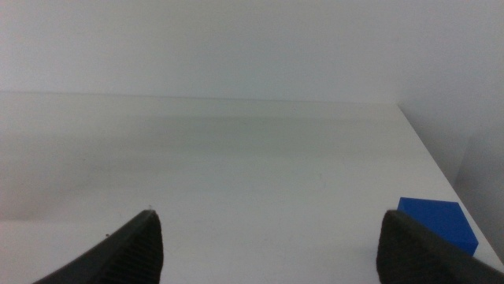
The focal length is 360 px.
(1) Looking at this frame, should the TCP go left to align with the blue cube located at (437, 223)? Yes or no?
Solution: no
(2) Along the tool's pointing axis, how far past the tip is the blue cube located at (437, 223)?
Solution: approximately 14.2 centimetres
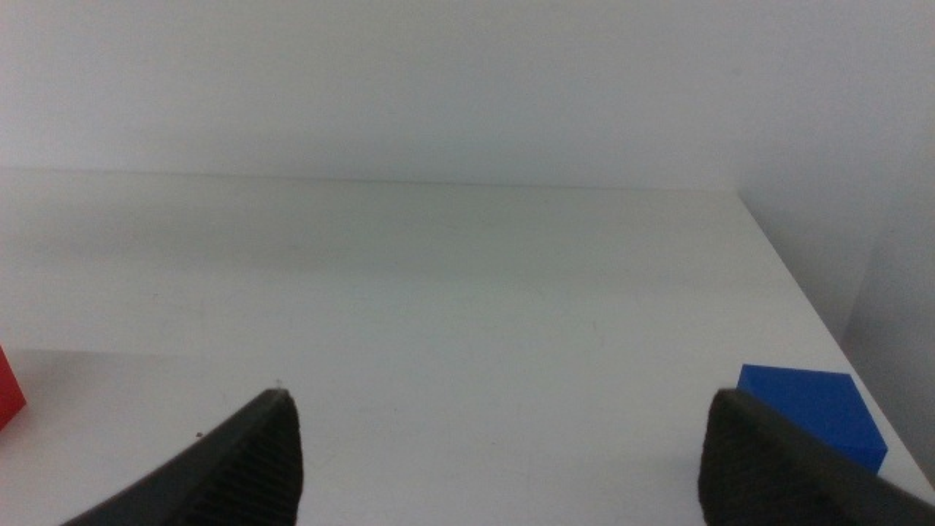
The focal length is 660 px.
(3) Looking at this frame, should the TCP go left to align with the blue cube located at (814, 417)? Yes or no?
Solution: no
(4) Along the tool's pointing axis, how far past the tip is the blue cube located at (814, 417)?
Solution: approximately 14.1 centimetres
